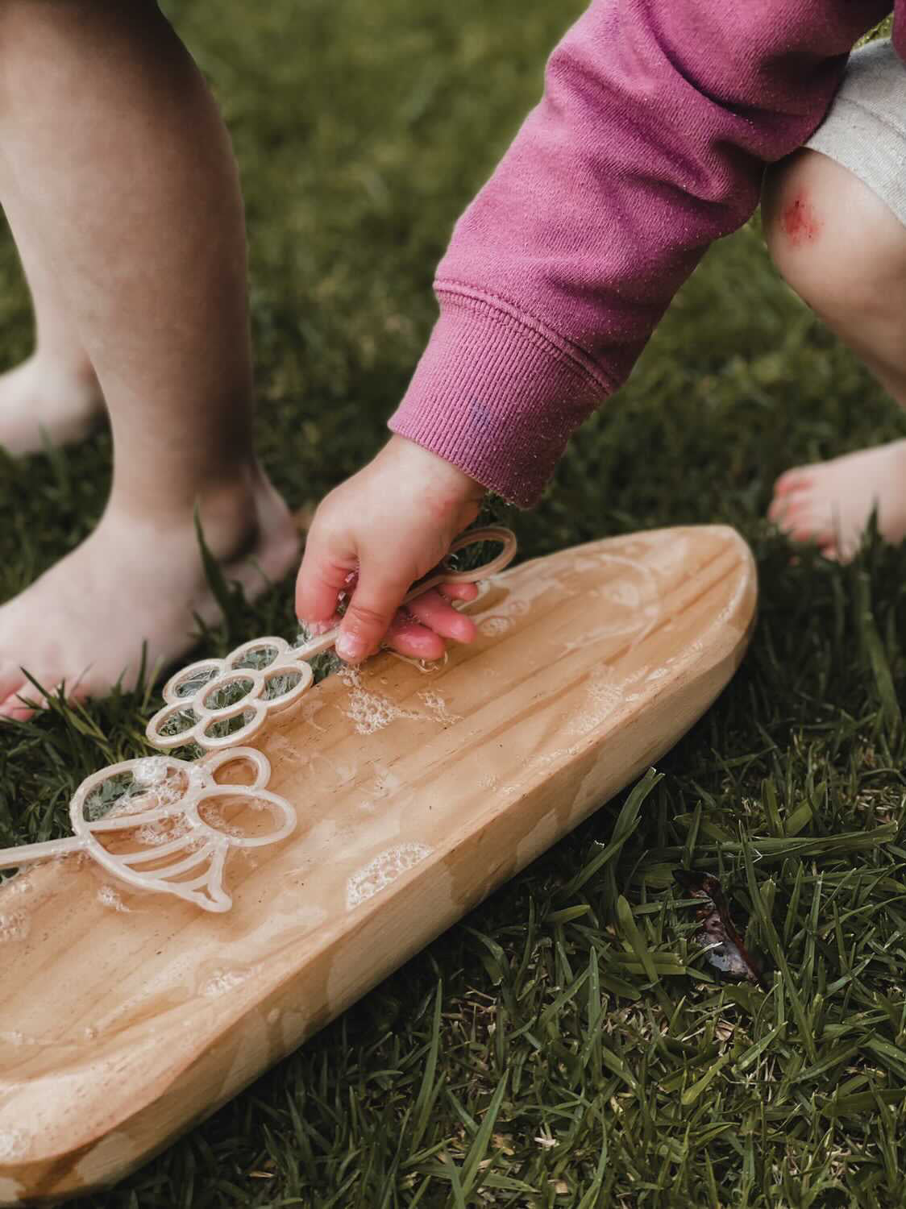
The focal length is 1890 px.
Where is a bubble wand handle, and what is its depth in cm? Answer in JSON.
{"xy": [438, 578], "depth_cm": 77.5}
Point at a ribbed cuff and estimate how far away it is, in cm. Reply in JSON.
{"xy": [496, 394], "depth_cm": 71.2}
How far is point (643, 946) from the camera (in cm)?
71.5
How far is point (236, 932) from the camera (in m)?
0.675
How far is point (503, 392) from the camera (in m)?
0.712
